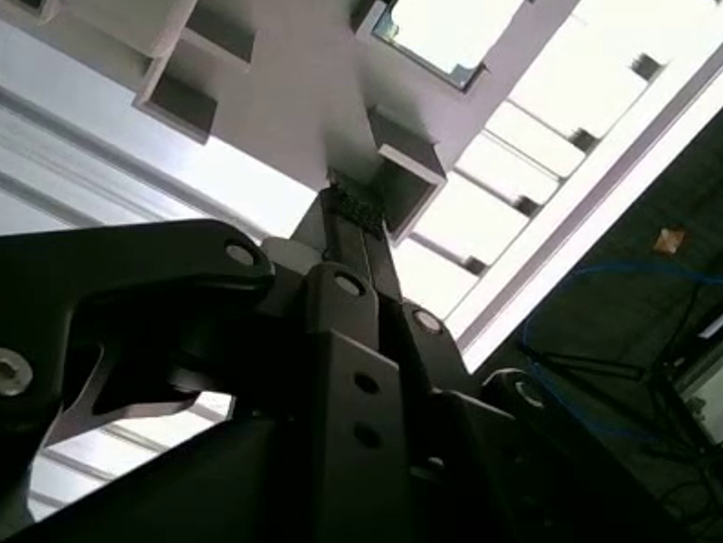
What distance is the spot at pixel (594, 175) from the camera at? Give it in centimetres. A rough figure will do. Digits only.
36
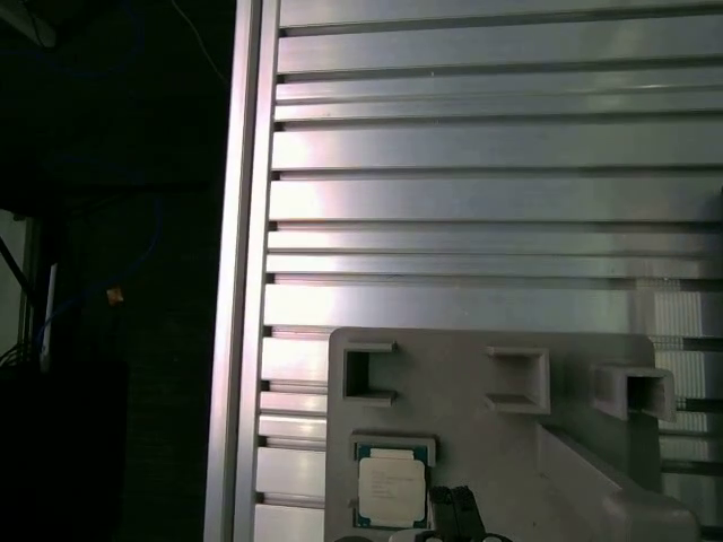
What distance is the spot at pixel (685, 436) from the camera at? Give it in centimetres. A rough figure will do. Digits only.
31
